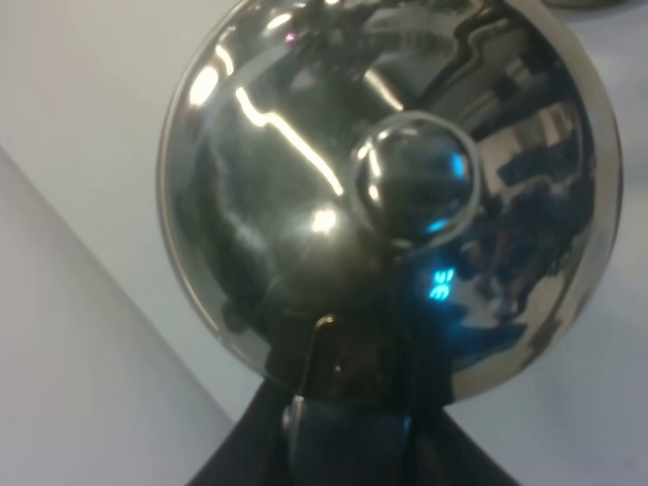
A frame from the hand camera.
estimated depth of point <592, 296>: 0.21 metres
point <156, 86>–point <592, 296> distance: 0.23 metres
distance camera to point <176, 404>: 0.39 metres
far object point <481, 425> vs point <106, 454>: Point <106, 454>
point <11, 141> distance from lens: 0.42 metres
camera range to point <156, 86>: 0.31 metres
